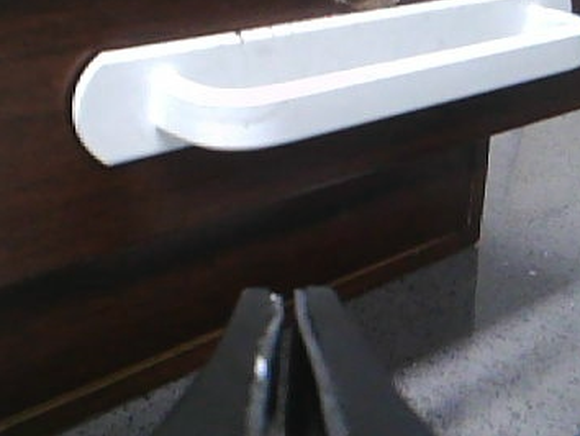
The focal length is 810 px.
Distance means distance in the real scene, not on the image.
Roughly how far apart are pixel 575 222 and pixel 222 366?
0.46 metres

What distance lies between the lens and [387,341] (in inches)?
15.37

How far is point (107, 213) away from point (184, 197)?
0.97 inches

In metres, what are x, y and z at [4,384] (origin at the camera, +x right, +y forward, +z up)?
(-0.107, 0.313, -0.061)

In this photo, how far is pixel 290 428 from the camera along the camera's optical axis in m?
0.11

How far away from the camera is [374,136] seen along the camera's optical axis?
0.919 ft

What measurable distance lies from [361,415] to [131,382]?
0.28 meters

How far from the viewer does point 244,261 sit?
0.36 metres

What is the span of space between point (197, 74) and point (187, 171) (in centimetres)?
3.2

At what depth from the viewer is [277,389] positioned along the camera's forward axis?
0.09 metres

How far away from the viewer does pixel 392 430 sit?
8.0 cm

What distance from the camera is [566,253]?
472mm

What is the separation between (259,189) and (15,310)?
11.1 cm

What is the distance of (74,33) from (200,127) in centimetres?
3.9

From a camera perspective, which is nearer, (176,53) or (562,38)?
(176,53)

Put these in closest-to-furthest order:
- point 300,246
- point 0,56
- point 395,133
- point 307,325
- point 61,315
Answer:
1. point 307,325
2. point 0,56
3. point 395,133
4. point 61,315
5. point 300,246

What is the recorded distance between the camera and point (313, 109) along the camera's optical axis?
211 mm

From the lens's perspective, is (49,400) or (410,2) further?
(49,400)

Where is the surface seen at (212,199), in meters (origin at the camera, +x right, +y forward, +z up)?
(-0.024, 0.245, 0.006)

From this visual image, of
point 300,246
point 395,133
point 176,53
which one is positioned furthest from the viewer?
point 300,246

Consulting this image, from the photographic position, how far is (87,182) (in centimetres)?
21.6

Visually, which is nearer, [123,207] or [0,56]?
[0,56]

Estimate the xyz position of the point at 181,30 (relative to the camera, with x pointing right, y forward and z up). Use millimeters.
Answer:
(-30, 217, 51)
